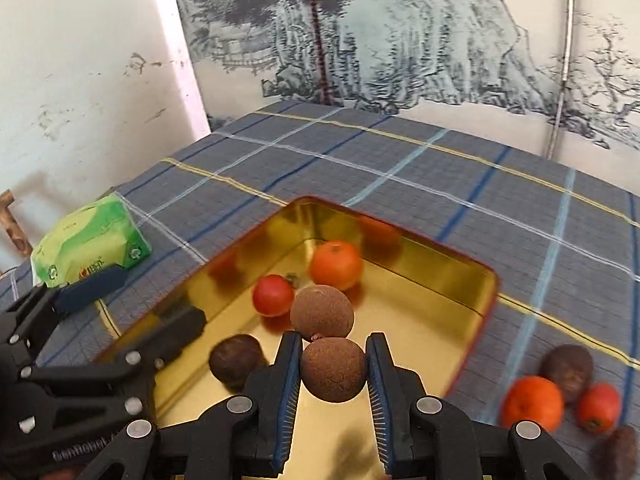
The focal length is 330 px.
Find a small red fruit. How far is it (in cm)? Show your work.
Pixel: (271, 294)
Edges: (273, 274), (273, 317)
Apparent size = 317 − 274 = 43 px
True size ≈ 3.0 cm
Depth = focal length × true size ÷ apparent size = 330 × 3.0 ÷ 43 = 23.0 cm
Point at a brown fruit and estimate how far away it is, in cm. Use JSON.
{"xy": [331, 362], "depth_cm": 10.2}
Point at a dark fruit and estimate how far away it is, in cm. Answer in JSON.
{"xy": [568, 365], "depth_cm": 16.0}
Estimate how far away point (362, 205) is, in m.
0.344
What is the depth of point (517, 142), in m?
0.525
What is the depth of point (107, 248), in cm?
27.5
